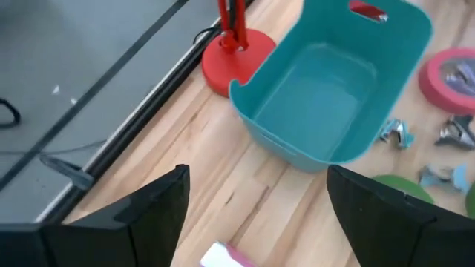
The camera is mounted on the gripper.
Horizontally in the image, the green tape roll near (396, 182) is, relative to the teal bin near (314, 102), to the right.
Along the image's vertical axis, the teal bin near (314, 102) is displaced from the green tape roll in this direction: up.
